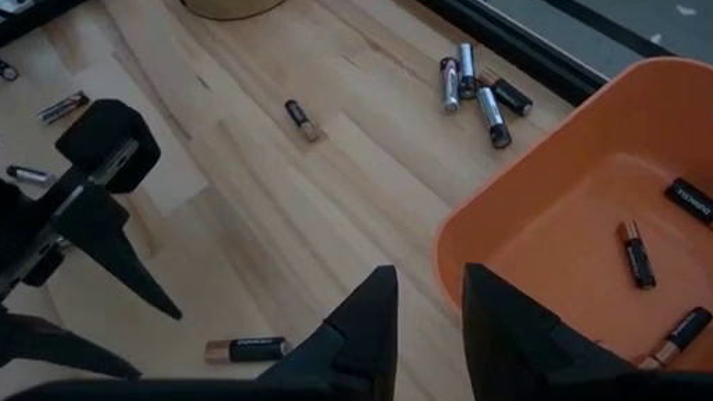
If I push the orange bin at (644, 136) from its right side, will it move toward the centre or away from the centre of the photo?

toward the centre

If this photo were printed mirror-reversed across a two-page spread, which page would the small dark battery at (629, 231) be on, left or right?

left

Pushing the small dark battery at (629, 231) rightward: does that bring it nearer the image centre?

no

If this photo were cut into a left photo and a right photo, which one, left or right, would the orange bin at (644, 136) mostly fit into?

right

